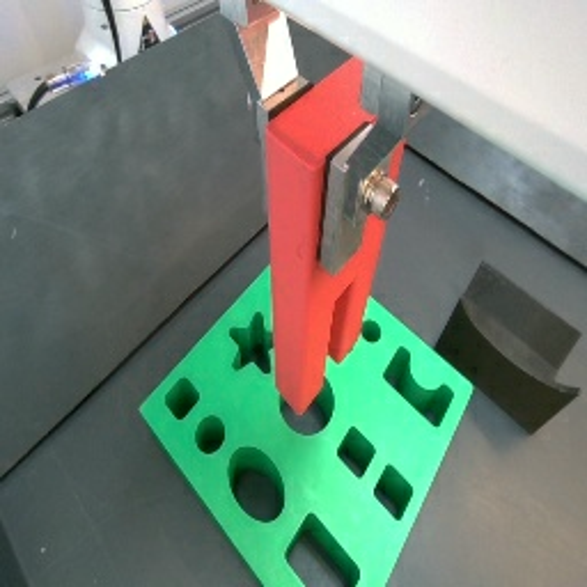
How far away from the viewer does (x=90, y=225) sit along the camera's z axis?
0.359 m

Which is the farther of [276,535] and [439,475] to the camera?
[439,475]

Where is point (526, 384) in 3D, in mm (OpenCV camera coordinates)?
(240, 66, 356)

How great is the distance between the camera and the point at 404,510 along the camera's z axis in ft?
0.990

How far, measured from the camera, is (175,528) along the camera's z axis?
330 millimetres

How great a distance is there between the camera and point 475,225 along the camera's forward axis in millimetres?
521

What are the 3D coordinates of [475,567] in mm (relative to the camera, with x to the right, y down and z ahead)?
(171, 185, 322)

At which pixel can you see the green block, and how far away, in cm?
[299, 450], 31.7 cm

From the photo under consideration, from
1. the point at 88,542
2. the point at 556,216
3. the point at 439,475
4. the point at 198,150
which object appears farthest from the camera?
the point at 556,216

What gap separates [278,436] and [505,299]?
30.6cm

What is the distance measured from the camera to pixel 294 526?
289mm

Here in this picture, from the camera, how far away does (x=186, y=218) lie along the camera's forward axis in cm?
42.6

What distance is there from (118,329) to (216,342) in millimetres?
118

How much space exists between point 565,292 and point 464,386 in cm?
23.7

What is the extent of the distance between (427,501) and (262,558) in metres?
0.171

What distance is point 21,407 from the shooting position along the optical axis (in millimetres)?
338

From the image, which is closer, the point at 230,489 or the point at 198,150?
the point at 230,489

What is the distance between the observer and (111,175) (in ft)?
1.199
